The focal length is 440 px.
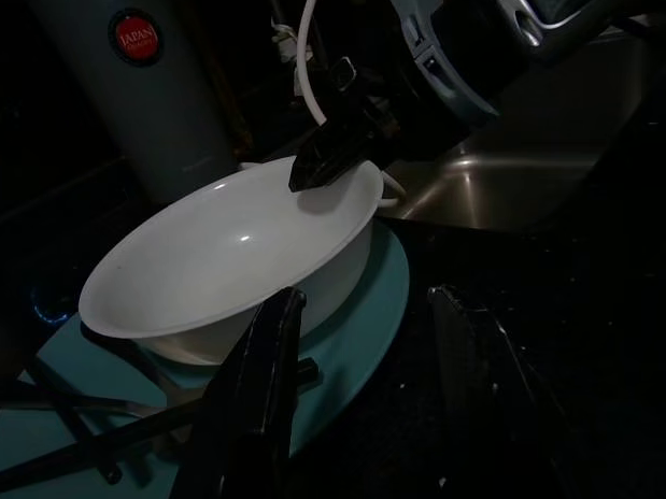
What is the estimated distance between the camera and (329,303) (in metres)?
0.187

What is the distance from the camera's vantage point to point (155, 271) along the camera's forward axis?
25.2cm

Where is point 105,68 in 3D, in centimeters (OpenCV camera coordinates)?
(-20.5, -16.4, 39.2)

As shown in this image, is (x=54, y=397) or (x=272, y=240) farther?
(x=272, y=240)

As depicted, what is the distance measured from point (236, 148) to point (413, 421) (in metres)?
0.475

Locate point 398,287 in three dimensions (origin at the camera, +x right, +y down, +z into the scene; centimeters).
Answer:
(3.1, 1.7, 20.2)

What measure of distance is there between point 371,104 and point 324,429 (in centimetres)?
14.1

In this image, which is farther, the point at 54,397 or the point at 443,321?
the point at 54,397

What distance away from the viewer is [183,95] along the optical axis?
1.412 ft

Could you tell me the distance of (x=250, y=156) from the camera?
0.561 metres

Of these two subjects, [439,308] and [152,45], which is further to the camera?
[152,45]

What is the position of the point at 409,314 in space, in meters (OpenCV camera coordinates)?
(0.037, 0.031, 0.207)

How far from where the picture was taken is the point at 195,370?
204 mm

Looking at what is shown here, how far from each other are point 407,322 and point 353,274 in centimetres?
3.6

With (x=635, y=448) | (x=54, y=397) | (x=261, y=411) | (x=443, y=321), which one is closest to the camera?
(x=261, y=411)

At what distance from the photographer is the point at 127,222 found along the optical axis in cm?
46.6

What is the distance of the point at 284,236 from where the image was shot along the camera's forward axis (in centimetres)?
26.0

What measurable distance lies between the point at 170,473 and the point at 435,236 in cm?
17.6

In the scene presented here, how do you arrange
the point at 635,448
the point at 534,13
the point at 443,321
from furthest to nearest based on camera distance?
the point at 534,13 → the point at 635,448 → the point at 443,321

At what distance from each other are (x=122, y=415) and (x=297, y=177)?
147 mm

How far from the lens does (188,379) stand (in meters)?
0.202

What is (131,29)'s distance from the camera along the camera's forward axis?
1.266ft

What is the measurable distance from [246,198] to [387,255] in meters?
0.109
